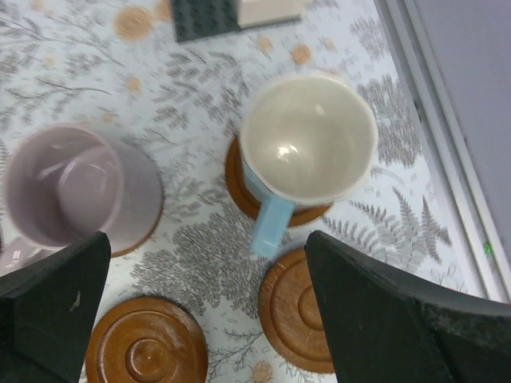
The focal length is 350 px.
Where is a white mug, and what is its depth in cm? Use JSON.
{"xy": [308, 135], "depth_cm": 28.4}
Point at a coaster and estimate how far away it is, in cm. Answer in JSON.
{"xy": [148, 342], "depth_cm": 30.8}
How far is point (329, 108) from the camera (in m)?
0.232
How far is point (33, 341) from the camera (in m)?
0.085
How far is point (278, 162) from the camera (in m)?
0.319
